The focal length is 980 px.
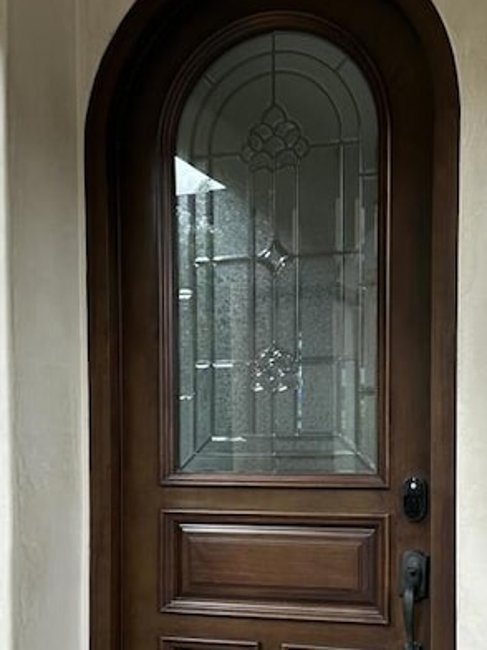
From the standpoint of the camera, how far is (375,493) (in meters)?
2.40

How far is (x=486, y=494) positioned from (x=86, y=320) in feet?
3.76

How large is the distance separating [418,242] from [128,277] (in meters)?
0.79

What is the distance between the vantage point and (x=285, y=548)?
2.47 metres

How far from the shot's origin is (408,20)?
8.16 ft

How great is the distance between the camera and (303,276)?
2542 mm

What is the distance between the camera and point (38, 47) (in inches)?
102

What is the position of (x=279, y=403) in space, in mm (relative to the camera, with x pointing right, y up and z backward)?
(92, -204, -2527)

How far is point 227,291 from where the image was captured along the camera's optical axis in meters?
2.61

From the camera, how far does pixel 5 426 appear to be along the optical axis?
237cm

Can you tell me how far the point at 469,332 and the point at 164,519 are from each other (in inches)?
37.4

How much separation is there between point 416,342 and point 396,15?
2.63 feet

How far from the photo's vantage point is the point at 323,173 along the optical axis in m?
2.56

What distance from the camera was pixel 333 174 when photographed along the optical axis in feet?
8.37

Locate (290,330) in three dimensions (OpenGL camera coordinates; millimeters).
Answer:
(123, -18, -2539)

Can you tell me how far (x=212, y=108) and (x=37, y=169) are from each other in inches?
19.4

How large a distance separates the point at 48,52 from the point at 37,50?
0.05 m

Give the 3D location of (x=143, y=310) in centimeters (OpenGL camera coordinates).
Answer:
(-26, 3, -268)
